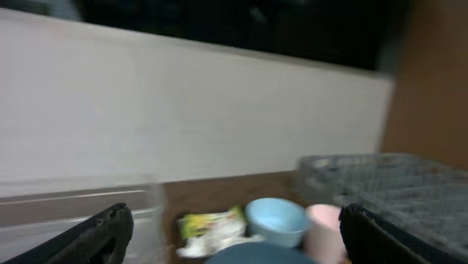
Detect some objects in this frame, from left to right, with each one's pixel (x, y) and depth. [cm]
1. clear plastic container: [33, 213], 41.3 cm
2. light blue cup: [282, 222], 50.2 cm
3. pink cup: [324, 244], 38.2 cm
4. gray wire basket: [331, 177], 54.9 cm

